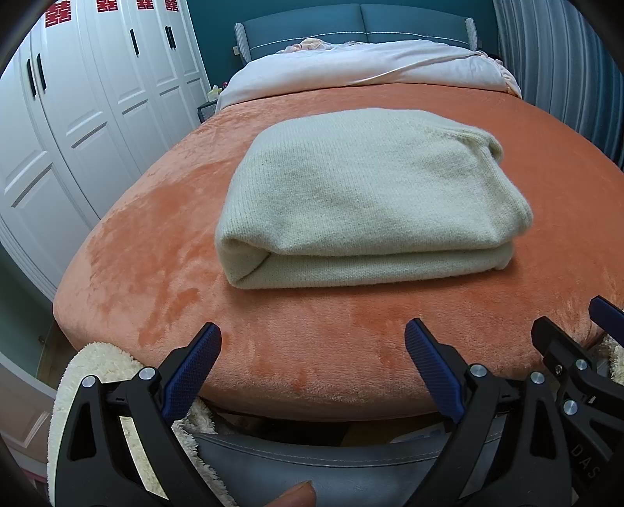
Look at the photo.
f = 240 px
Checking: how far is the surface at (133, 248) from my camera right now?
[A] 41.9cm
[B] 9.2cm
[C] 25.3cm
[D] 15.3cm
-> C
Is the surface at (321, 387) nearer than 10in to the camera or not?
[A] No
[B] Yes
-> B
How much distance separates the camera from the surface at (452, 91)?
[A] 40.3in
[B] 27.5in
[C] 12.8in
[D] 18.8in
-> B
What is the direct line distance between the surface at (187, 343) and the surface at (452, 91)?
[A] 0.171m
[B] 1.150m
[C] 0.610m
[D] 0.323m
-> B
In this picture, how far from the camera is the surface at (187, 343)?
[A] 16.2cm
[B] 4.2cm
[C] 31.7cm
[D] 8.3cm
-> A
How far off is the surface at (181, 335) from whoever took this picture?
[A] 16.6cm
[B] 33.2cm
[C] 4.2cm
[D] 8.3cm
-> A
